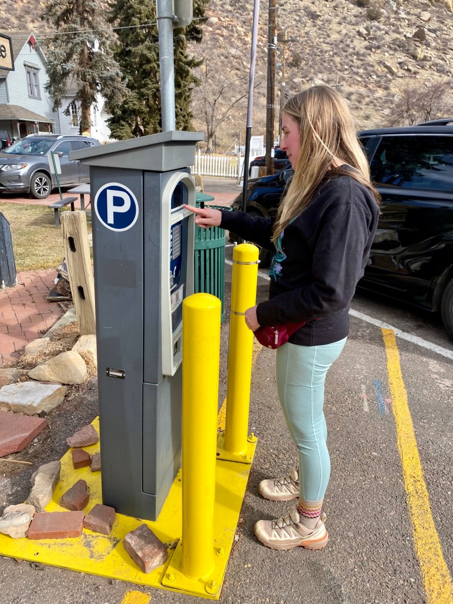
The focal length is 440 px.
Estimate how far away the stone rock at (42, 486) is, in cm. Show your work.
Edge pixels: (57, 460), (37, 511)
Physical span ≈ 28.7 cm
Span in pixels = √((57 − 37)² + (511 − 460)²) = 55 px
Depth = focal length × physical span / span in pixels = 440 × 28.7 / 55 = 229.6 cm
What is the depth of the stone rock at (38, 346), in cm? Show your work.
Edge pixels: (24, 352), (49, 340)
Physical span ≈ 25.7 cm
Span in pixels = √((49 − 24)² + (352 − 340)²) = 28 px
Depth = focal length × physical span / span in pixels = 440 × 25.7 / 28 = 403.9 cm
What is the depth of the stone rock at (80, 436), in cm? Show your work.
Edge pixels: (68, 446), (96, 431)
Physical span ≈ 19.9 cm
Span in pixels = √((96 − 68)² + (446 − 431)²) = 32 px
Depth = focal length × physical span / span in pixels = 440 × 19.9 / 32 = 273.6 cm
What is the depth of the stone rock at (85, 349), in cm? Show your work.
Edge pixels: (92, 334), (92, 369)
Physical span ≈ 29.9 cm
Span in pixels = 369 − 334 = 35 px
Depth = focal length × physical span / span in pixels = 440 × 29.9 / 35 = 375.9 cm
